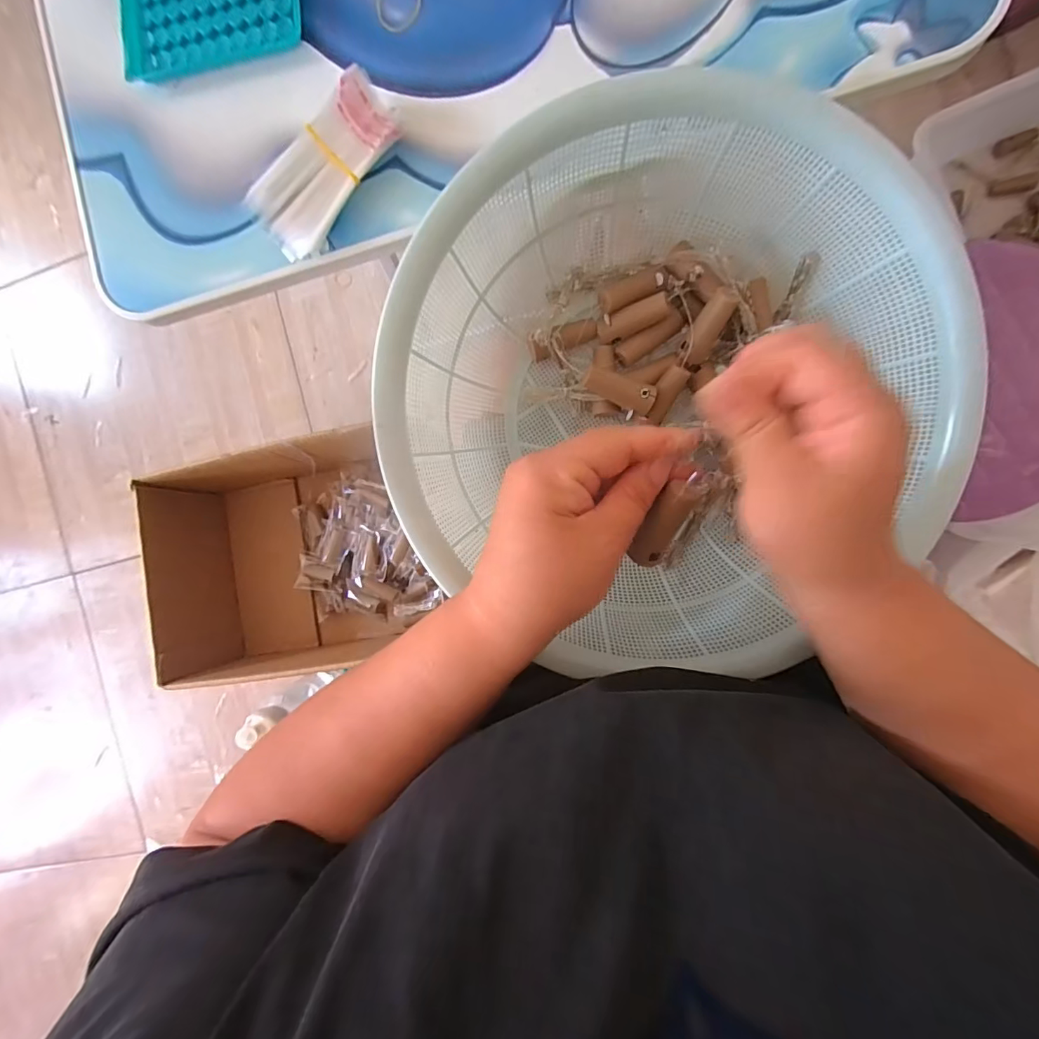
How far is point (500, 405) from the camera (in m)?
0.24
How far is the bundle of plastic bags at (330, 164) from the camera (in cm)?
30.2
